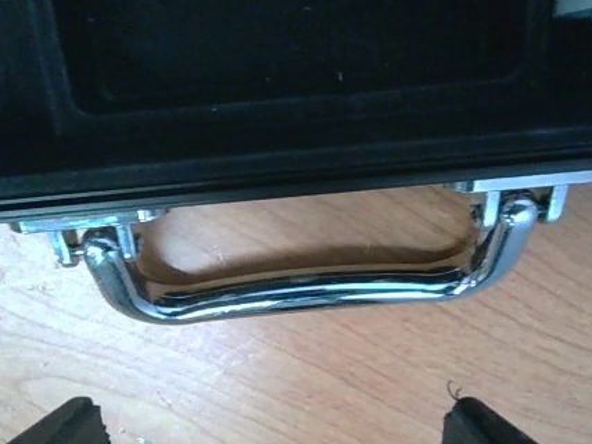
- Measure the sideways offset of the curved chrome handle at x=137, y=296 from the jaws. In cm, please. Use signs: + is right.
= -3.4
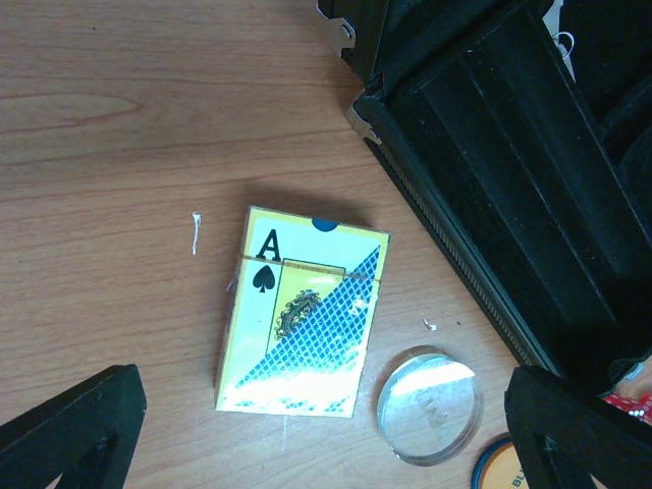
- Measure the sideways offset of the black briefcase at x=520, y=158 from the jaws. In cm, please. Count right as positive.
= +10.1
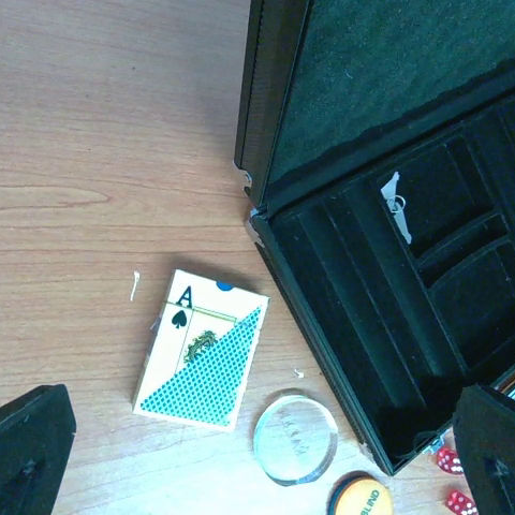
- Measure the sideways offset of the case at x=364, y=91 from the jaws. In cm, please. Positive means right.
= +5.8
